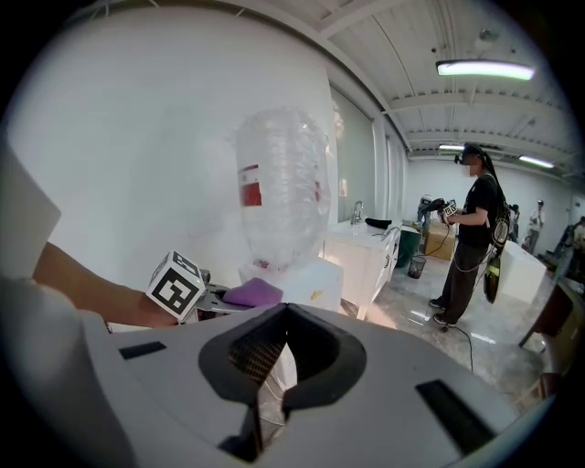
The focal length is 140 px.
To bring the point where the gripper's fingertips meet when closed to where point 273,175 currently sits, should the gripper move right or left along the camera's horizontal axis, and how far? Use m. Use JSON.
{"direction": "left", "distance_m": 0.035}

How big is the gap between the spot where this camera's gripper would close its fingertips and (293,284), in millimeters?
267

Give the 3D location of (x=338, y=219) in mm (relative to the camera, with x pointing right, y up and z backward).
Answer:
(514, 173, -1466)

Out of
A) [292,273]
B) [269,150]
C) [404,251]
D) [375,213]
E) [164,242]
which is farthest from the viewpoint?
[375,213]

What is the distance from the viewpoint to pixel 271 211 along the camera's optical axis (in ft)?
1.057

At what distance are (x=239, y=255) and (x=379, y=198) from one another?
8.029 ft

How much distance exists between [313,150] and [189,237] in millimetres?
649

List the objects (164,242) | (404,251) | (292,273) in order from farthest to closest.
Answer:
(404,251) → (164,242) → (292,273)

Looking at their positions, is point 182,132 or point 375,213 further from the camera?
point 375,213

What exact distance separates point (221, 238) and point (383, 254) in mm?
1077

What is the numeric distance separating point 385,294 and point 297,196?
1613 millimetres

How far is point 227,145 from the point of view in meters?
0.600

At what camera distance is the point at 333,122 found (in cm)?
102.5

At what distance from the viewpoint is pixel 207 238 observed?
635 mm

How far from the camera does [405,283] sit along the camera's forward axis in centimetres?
140.3

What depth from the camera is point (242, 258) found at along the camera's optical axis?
2.547 ft

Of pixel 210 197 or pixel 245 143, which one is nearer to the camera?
pixel 245 143

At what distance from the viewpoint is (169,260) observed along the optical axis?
158 millimetres

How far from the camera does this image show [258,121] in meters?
0.278

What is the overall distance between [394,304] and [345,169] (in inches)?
61.62

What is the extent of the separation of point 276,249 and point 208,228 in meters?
0.477

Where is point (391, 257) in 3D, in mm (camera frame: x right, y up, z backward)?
(966, -211, -1158)

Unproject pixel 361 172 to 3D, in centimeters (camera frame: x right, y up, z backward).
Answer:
(97.5, 88.9, -171.4)

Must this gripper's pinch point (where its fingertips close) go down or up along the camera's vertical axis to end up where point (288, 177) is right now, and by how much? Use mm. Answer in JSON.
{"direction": "up", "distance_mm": 190}

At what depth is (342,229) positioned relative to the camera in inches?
47.64

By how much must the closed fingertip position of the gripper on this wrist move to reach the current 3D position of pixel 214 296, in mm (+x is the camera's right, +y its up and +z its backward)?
(-133, -57, -112)

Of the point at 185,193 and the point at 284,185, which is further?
the point at 185,193
